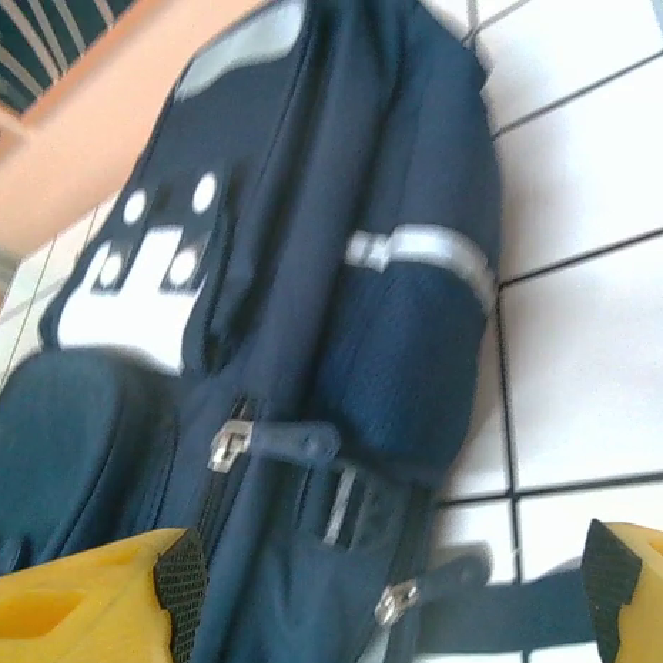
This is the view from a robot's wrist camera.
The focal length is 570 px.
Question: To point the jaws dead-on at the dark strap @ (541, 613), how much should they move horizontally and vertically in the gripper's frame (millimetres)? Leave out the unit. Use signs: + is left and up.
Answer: -55, -102

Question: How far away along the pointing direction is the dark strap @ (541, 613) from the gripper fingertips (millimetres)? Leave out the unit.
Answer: 69

